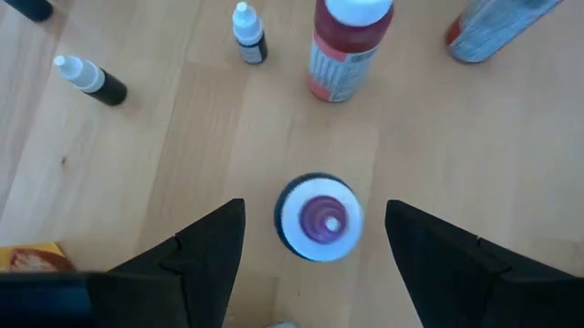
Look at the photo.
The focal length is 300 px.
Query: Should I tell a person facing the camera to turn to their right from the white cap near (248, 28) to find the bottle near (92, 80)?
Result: yes
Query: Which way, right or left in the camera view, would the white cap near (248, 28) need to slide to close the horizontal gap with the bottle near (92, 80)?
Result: left
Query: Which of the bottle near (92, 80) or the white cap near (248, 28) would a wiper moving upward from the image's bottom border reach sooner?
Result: the bottle
